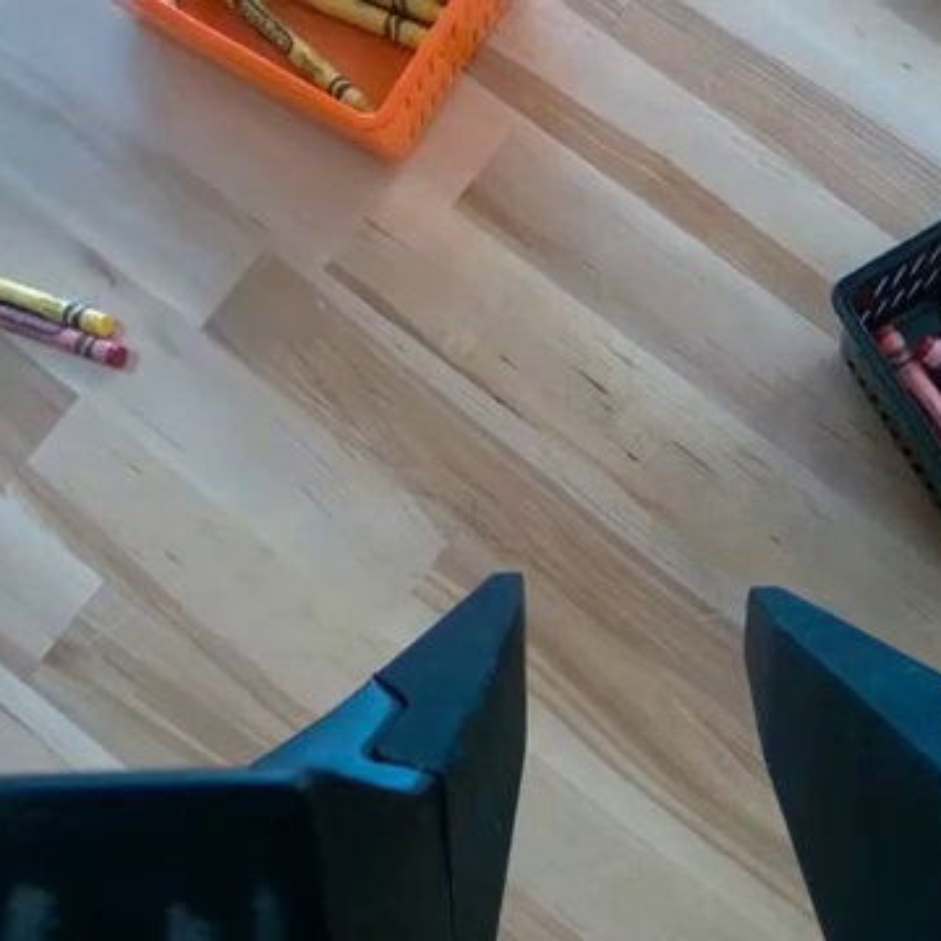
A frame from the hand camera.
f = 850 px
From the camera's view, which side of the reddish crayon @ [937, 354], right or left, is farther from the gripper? Right.
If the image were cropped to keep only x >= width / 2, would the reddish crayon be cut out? No.
